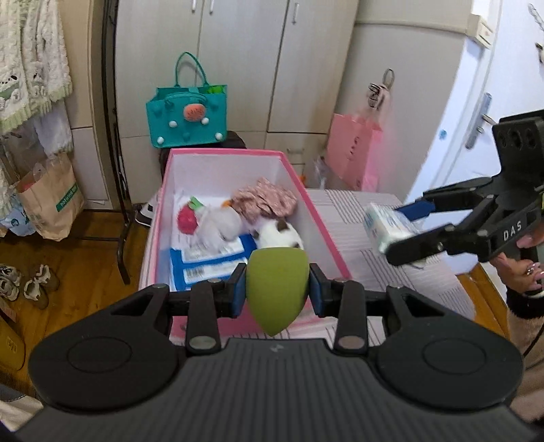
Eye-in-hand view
What is the distance between point (255, 16) and point (386, 8), measured point to point (cm)?
around 56.6 cm
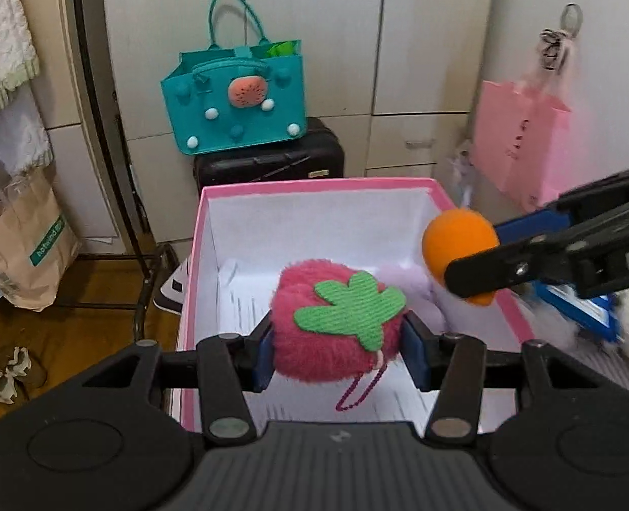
What is the distance between point (228, 308) and point (260, 28), measured point to point (cm)?
around 72.4 cm
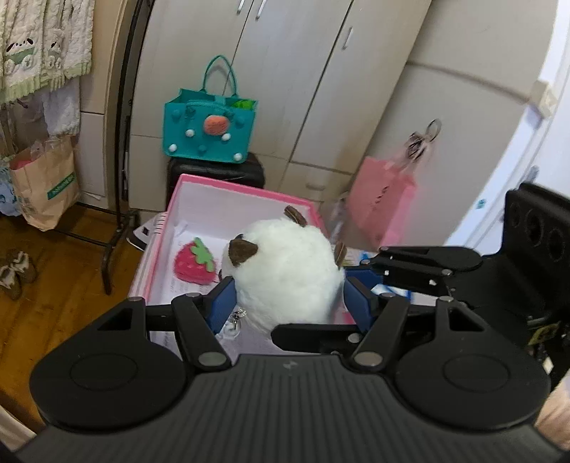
What is the distance between point (493, 73) and point (283, 311), measured point to point (cm)?
around 92.1 cm
